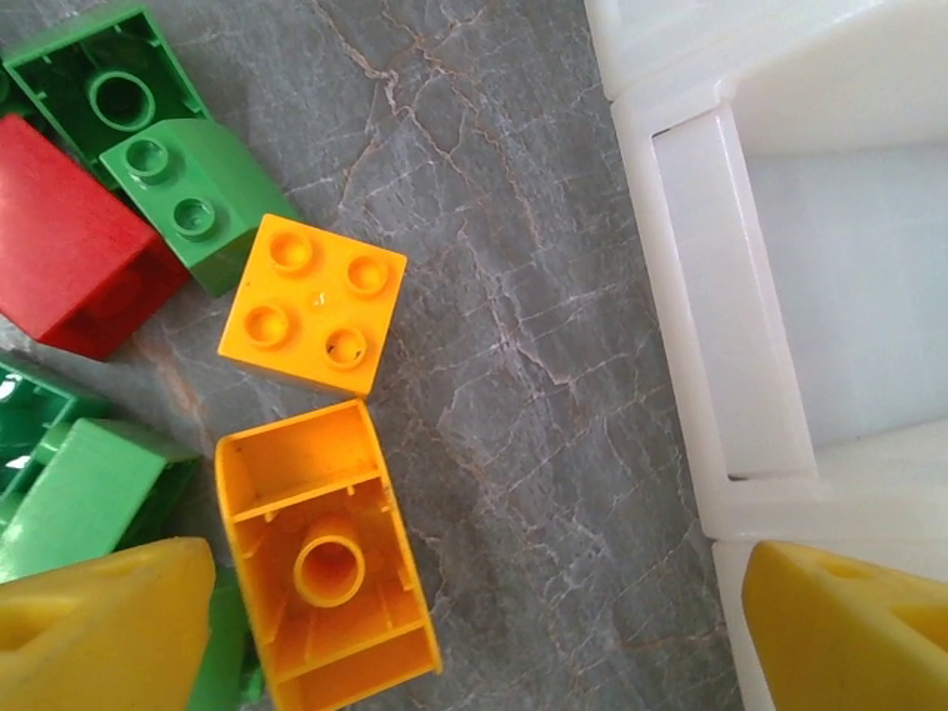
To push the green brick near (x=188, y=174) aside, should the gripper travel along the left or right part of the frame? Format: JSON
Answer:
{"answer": "left"}
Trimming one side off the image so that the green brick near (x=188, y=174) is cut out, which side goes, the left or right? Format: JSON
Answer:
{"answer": "left"}
